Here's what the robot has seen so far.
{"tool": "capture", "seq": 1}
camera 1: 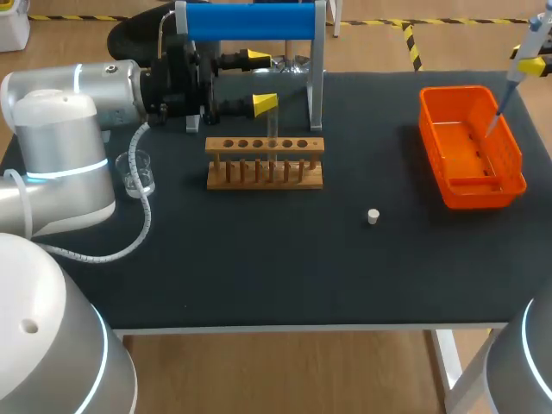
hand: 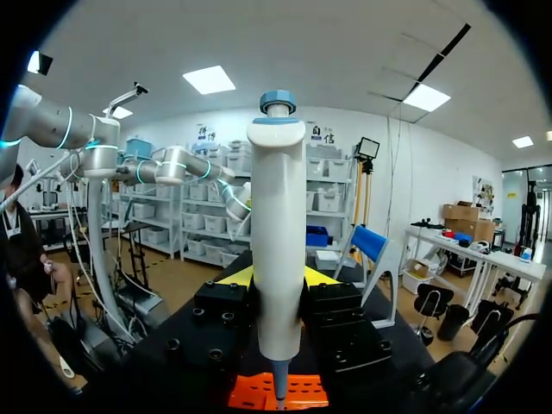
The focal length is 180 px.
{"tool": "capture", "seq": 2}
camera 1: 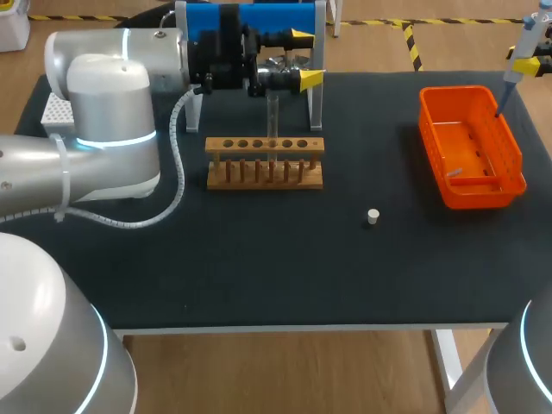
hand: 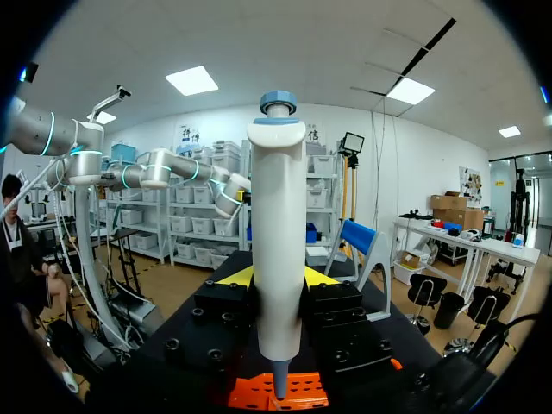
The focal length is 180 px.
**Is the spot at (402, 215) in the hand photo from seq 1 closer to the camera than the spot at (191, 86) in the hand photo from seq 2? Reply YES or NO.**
NO

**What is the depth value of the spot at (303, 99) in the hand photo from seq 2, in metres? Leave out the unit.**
2.6

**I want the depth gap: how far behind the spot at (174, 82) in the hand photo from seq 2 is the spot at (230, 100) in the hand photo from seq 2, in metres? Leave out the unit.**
0.8

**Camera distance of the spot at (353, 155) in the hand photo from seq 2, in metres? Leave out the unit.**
2.1

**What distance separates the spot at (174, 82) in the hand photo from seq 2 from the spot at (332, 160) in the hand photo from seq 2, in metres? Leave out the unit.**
2.4

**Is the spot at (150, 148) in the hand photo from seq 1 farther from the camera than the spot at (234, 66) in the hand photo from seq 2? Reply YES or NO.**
YES

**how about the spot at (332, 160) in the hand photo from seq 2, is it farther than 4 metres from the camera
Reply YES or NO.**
NO

